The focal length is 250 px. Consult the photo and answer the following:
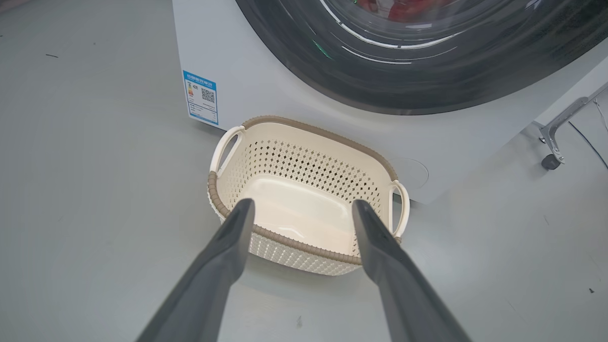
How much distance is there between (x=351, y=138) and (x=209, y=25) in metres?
0.302

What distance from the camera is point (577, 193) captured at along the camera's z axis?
0.876 meters

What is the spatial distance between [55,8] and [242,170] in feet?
2.771

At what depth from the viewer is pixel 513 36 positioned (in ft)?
0.905

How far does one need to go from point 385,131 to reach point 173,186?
1.346ft

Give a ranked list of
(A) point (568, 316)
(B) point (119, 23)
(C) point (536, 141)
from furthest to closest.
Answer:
(C) point (536, 141) > (B) point (119, 23) > (A) point (568, 316)

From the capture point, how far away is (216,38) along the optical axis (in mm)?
398

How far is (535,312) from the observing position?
50.7cm

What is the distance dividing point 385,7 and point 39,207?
0.621 m

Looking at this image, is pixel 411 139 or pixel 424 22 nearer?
pixel 424 22

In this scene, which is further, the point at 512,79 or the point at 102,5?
the point at 102,5

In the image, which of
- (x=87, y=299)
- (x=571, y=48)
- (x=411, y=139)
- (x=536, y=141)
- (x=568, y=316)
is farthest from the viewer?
(x=536, y=141)

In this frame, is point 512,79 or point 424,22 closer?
point 512,79

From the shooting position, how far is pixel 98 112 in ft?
1.732

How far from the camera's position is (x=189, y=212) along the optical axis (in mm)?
445

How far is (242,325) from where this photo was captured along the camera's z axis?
358 mm

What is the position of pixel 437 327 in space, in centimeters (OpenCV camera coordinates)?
(3.1, 3.6, 5.3)

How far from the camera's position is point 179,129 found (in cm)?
55.8

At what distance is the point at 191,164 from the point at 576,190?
134.6cm

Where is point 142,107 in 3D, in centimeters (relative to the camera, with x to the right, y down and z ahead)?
(-37.0, -14.4, 56.9)

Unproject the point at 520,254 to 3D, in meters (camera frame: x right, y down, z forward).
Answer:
(0.564, 0.218, 0.602)

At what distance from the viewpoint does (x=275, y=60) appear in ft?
1.309

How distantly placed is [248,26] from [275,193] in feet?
0.988
